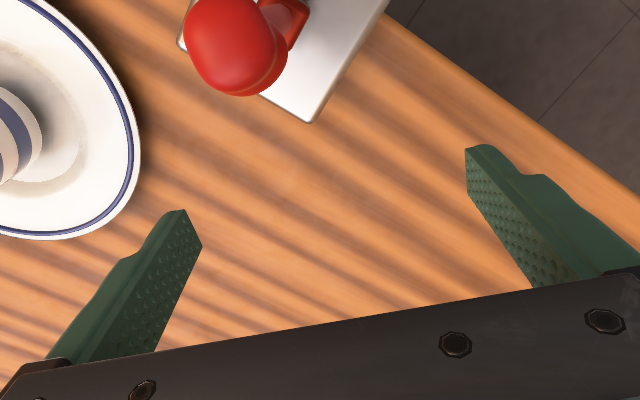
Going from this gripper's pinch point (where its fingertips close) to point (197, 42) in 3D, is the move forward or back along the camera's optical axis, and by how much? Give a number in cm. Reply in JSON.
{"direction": "back", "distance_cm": 3.3}

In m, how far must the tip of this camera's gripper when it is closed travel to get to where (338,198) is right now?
0.276

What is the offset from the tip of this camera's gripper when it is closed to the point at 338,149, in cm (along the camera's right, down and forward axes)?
(1.8, -5.3, 24.7)

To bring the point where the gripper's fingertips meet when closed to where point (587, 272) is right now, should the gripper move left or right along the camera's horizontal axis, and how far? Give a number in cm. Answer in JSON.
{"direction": "right", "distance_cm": 5.3}

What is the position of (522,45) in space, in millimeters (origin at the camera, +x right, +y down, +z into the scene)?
(558, -426, 1050)

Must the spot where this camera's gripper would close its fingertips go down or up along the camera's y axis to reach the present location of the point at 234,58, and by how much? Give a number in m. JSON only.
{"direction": "up", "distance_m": 0.045}

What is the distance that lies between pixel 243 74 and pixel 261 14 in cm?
1.9

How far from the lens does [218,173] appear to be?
16.28 inches

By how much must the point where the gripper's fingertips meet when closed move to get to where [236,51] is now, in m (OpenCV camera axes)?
(-0.028, -0.047, -0.034)

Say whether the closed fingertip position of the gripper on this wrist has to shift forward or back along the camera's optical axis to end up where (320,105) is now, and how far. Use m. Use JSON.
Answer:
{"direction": "forward", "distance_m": 0.169}

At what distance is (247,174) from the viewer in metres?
0.414

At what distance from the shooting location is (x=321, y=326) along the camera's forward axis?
6.5 cm

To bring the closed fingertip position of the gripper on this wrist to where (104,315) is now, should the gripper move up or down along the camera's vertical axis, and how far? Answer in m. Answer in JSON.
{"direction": "down", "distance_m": 0.031}

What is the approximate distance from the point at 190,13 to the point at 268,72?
29mm

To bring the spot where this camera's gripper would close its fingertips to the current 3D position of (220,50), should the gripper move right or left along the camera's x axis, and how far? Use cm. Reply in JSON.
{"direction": "left", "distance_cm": 3.3}

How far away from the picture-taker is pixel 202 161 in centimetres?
40.7

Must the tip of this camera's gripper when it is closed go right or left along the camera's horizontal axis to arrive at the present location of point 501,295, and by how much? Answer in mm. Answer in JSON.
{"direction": "right", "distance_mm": 28}

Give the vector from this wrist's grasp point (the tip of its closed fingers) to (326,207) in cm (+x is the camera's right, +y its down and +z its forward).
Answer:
(0.6, 0.8, 28.1)

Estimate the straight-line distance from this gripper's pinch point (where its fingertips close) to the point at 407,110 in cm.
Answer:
25.9

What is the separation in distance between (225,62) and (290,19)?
14.4 centimetres
